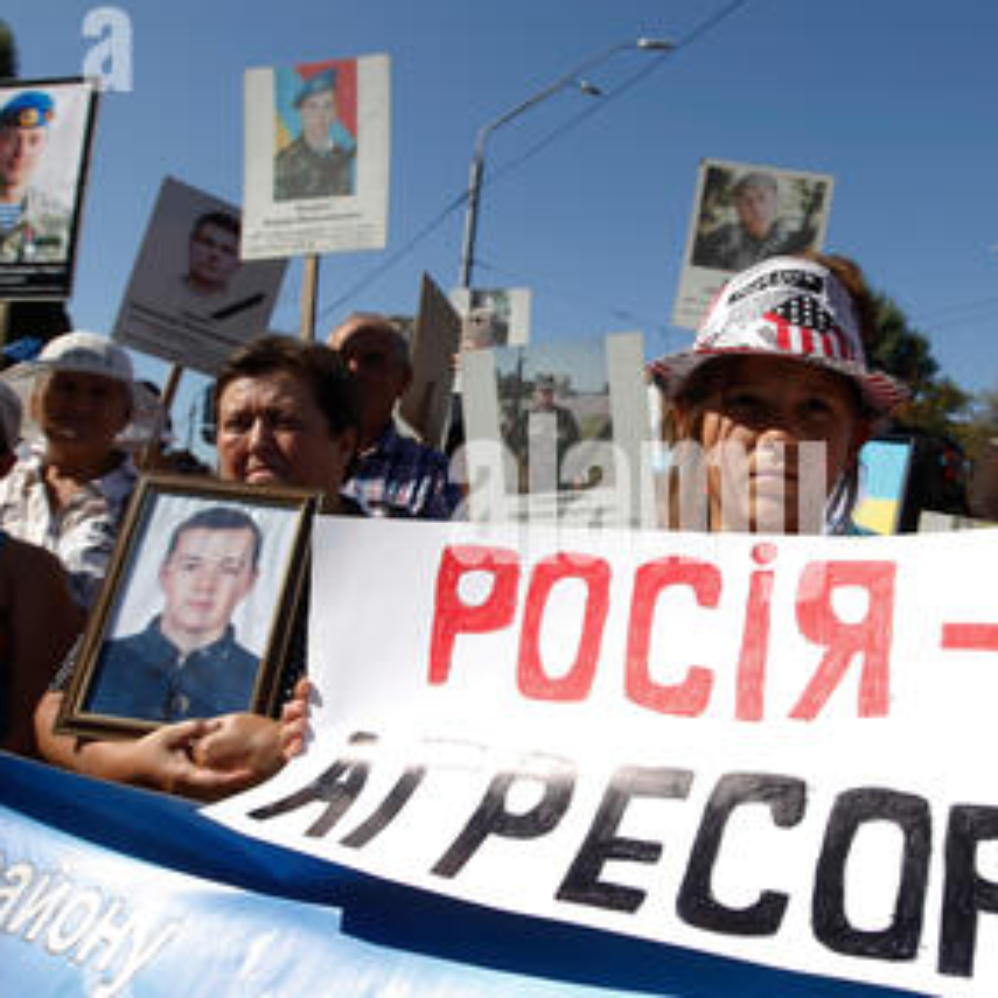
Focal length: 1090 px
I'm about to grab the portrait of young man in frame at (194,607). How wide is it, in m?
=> 0.23
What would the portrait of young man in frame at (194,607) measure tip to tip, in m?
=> 0.35
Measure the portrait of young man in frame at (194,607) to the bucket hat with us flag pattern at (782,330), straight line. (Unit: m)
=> 0.77
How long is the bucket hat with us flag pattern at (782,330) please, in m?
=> 0.31
